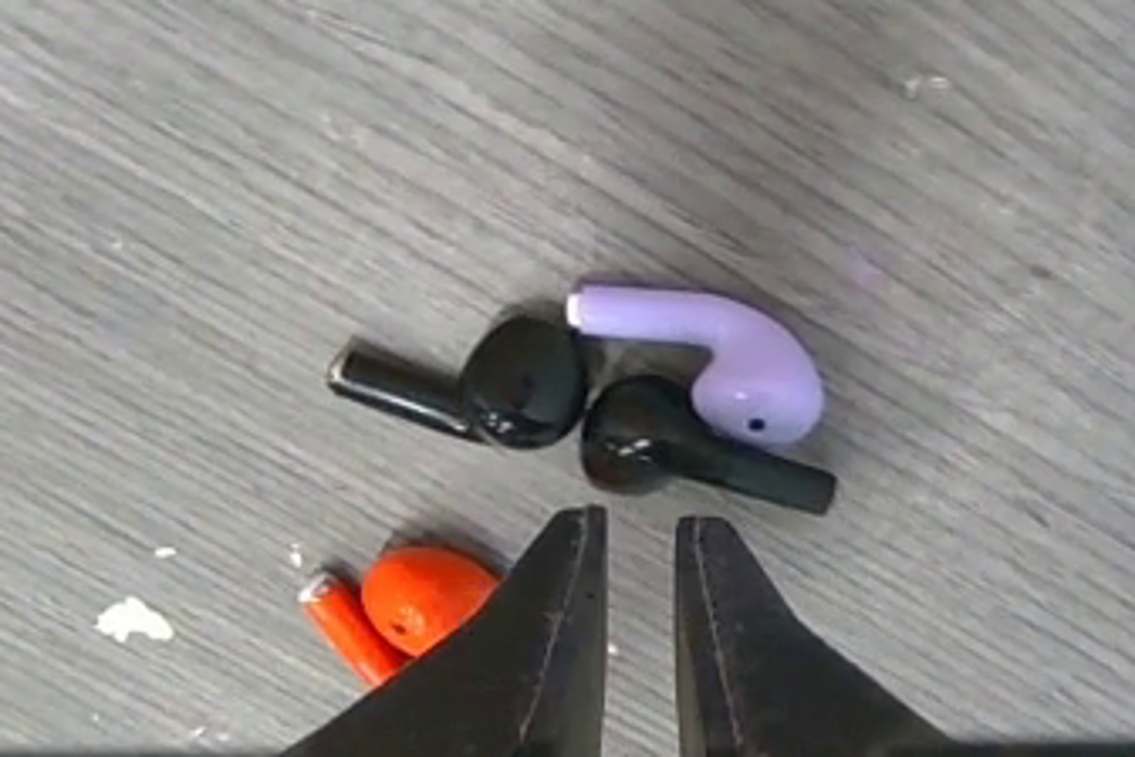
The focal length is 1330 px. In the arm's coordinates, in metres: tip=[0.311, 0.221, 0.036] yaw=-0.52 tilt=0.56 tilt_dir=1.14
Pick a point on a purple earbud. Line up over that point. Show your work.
Purple earbud: pixel (761, 397)
Going straight down, the gripper lands at: (647, 485)
Offset right in the picture: about 0.014 m
Offset up in the picture: about 0.012 m
Picture right, in the arm's axes = (cos(yaw), sin(yaw)) = (cos(-0.52), sin(-0.52)) = (0.868, -0.497)
Picture up, in the arm's axes = (-sin(yaw), cos(yaw)) = (0.497, 0.868)
Move = offset right * picture right + offset up * picture up = 0.014 * (0.868, -0.497) + 0.012 * (0.497, 0.868) = (0.018, 0.003) m
Target = tip + move = (0.311, 0.221) + (0.018, 0.003) = (0.329, 0.224) m
Distance to move = sqrt(0.018^2 + 0.003^2) = 0.018 m
Already lined up (within 0.02 m)? 0.018 < 0.02, so yes
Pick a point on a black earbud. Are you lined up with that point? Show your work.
Black earbud: pixel (515, 397)
Going straight down, the gripper lands at: (647, 485)
Offset right in the picture: about -0.015 m
Offset up in the picture: about 0.012 m
Picture right, in the arm's axes = (cos(yaw), sin(yaw)) = (cos(-0.52), sin(-0.52)) = (0.868, -0.497)
Picture up, in the arm's axes = (-sin(yaw), cos(yaw)) = (0.497, 0.868)
Move = offset right * picture right + offset up * picture up = -0.015 * (0.868, -0.497) + 0.012 * (0.497, 0.868) = (-0.007, 0.018) m
Target = tip + move = (0.311, 0.221) + (-0.007, 0.018) = (0.304, 0.239) m
Distance to move = sqrt((-0.007)^2 + 0.018^2) = 0.019 m
Lined up (within 0.02 m)? 0.019 < 0.02, so yes
